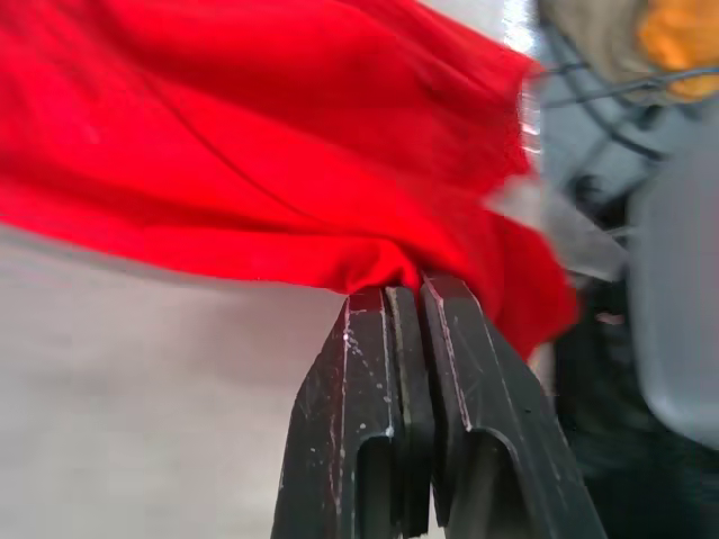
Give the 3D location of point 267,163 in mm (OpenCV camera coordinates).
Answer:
(-23, -26, 110)

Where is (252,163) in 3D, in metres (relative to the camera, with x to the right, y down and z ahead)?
(-0.027, -0.026, 0.110)

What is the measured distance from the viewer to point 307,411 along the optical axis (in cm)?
5.9

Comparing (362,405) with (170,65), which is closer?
(362,405)

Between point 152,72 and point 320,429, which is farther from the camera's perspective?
point 152,72

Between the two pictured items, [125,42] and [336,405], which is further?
[125,42]

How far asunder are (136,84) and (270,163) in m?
0.04

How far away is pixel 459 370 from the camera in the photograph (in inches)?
2.41

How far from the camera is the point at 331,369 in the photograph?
0.06 m

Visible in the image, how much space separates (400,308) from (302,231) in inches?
1.58

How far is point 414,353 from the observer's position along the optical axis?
0.07 m

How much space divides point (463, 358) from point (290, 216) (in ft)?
0.19

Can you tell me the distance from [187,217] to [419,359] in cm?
7.2

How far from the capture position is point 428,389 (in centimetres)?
6.3

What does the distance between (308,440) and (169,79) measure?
107mm

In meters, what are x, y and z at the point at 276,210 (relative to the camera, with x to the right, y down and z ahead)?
(-0.020, -0.014, 0.106)

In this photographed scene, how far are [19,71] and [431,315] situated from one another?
12.6cm

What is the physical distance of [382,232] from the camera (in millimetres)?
95

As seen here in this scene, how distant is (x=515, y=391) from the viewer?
6.0 cm

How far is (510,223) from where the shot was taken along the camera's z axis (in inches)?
4.56

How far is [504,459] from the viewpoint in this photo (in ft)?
0.17
